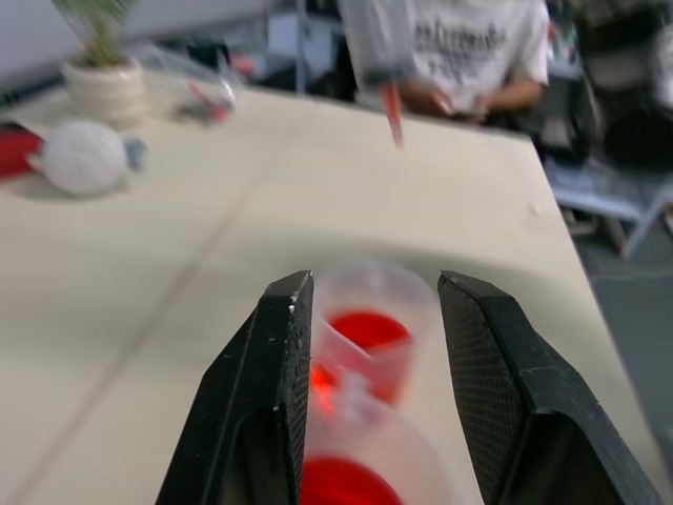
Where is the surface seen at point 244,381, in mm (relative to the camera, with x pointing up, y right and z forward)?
(-20, -14, 64)

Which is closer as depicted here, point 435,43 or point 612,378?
point 612,378

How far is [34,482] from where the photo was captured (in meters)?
0.231

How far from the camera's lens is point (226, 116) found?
65.0 cm

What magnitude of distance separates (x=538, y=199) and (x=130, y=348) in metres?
0.525

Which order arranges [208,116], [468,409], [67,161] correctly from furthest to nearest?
[208,116] → [67,161] → [468,409]

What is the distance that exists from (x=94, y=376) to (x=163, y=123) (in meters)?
0.435

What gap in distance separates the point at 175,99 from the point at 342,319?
0.516 m

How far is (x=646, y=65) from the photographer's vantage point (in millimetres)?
263

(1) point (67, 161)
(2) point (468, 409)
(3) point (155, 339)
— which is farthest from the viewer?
(1) point (67, 161)

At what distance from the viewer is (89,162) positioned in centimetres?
42.1

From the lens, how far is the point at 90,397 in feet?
0.893

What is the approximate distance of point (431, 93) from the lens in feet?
3.759

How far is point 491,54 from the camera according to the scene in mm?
1140

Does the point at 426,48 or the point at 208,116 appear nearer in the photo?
the point at 208,116

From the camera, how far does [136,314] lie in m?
0.329

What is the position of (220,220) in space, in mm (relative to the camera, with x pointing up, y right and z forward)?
(35, -121, 439)

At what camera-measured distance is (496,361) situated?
0.218 ft

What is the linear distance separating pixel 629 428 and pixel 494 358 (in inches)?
12.80

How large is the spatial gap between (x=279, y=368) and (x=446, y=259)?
388mm

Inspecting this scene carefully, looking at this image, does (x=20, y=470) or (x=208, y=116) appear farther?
(x=208, y=116)

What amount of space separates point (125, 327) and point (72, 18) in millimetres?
425

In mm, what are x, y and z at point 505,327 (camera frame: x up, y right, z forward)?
(-12, 28, 69)
